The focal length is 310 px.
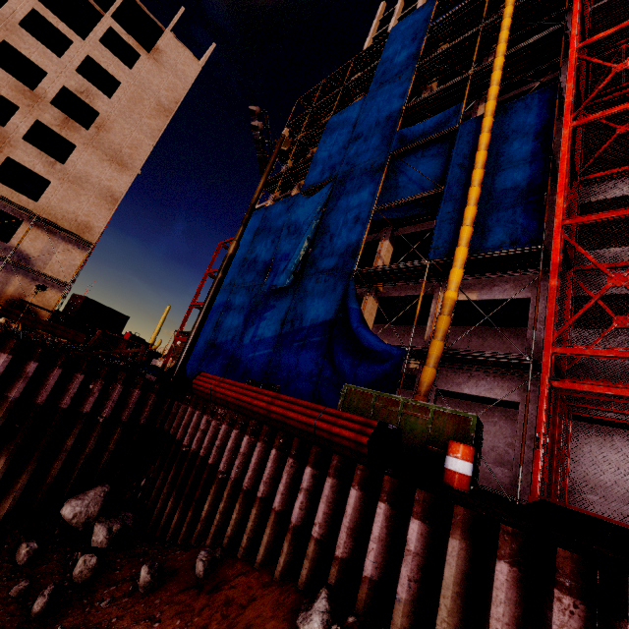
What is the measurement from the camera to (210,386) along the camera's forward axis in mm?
9008

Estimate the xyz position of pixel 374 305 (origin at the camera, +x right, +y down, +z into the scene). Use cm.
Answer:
(329, -51, 1711)

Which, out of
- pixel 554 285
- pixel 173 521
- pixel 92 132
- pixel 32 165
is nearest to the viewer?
pixel 173 521

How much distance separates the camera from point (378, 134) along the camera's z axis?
2039cm

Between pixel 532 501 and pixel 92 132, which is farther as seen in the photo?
pixel 92 132

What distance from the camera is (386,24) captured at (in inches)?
1801

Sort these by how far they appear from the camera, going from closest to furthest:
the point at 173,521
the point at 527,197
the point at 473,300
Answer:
the point at 173,521
the point at 527,197
the point at 473,300

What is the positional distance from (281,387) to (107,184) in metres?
26.8

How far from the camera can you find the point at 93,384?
333 inches

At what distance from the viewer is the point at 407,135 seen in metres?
18.3

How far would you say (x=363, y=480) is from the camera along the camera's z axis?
4.78 meters

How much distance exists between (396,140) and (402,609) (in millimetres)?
20843

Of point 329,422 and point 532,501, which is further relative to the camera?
point 532,501

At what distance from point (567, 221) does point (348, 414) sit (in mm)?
8906

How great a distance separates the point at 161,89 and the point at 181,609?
4125cm

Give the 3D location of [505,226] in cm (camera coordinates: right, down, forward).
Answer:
(712, -328, 1171)

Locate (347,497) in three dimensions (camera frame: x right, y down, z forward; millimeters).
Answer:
(505, 2812, 4824)

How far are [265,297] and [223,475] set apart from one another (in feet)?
48.6

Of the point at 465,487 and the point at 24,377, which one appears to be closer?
the point at 465,487

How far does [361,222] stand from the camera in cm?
1758

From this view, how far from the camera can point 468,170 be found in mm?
14086

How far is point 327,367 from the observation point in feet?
47.7

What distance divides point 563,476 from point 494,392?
3.31 m
